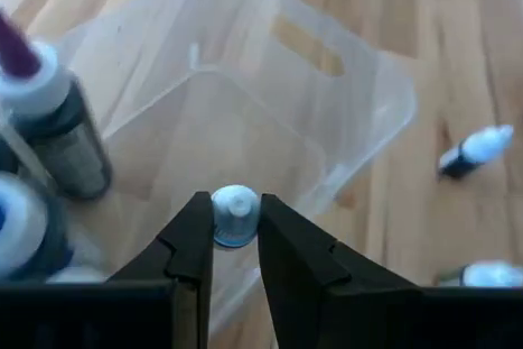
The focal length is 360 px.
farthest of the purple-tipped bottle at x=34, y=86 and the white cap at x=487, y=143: the white cap
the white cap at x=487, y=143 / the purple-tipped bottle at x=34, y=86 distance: 0.25 metres
